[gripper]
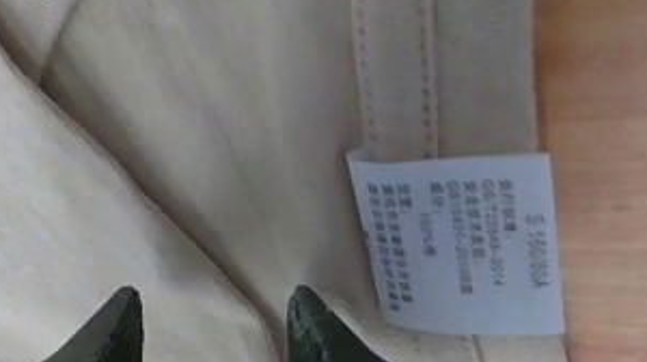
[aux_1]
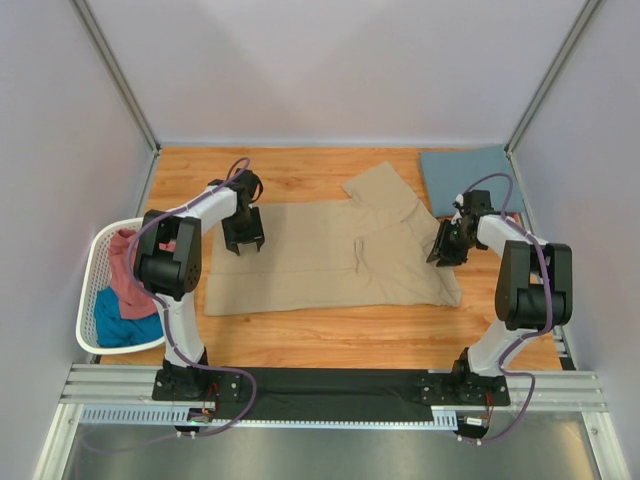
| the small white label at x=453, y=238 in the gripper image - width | 2.9 centimetres |
